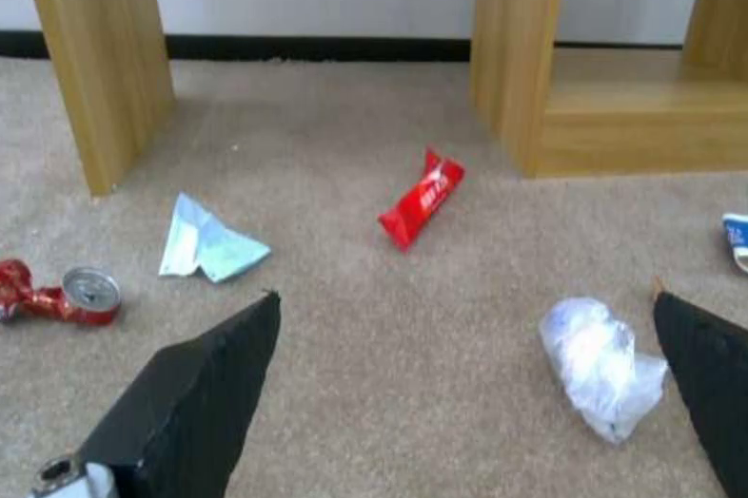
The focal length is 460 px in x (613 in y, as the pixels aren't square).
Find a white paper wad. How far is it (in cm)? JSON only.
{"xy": [602, 365], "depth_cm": 40.5}
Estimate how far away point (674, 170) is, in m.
0.85
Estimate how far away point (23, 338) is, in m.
0.47
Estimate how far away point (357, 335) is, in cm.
50.8
